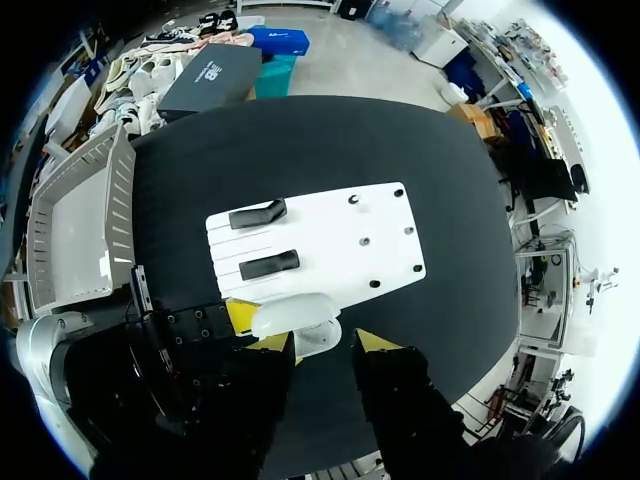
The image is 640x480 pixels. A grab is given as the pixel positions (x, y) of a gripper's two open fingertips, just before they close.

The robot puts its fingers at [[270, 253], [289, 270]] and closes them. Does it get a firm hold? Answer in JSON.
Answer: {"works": false, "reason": "finger_hits_object"}

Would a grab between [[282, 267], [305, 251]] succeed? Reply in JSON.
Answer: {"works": false, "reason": "finger_hits_object"}

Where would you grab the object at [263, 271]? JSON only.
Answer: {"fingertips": [[264, 248], [273, 282]]}

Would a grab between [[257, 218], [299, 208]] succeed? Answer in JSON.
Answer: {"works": false, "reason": "slips"}

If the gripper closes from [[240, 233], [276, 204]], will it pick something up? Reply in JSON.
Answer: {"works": false, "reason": "too_narrow"}

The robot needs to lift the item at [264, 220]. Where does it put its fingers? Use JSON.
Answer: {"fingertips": [[254, 202], [262, 235]]}

